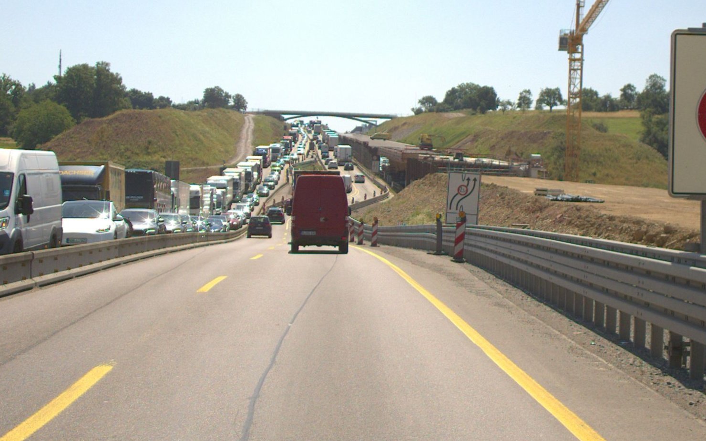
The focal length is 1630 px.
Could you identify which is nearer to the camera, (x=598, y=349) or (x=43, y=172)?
(x=598, y=349)

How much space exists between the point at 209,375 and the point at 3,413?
9.09ft

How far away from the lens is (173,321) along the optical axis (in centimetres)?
2004

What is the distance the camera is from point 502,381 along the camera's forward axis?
559 inches

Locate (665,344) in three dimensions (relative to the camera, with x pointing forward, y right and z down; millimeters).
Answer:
(16860, 3213, 1273)

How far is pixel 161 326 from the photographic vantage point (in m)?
19.2

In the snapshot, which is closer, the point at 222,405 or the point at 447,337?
the point at 222,405

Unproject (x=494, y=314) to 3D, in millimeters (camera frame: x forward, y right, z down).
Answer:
(22551, 1954, 1288)

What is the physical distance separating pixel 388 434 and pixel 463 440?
508mm

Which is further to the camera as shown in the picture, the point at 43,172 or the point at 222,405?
the point at 43,172

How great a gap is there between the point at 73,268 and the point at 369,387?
16574 millimetres

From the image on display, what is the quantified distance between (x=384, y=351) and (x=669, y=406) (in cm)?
457

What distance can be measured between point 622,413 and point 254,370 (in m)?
3.70

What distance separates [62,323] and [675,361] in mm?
7404

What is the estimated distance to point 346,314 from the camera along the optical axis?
21.6 meters

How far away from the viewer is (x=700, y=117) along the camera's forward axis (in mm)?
15727

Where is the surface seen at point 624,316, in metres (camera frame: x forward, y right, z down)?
(19.83, 3.29, 1.15)

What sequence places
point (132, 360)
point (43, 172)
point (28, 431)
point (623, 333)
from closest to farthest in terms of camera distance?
1. point (28, 431)
2. point (132, 360)
3. point (623, 333)
4. point (43, 172)

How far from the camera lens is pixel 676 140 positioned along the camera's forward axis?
51.7 ft

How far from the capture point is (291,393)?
12.8 meters

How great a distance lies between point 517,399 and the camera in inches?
507

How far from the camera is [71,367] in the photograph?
14.5m

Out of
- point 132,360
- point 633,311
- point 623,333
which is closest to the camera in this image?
point 132,360
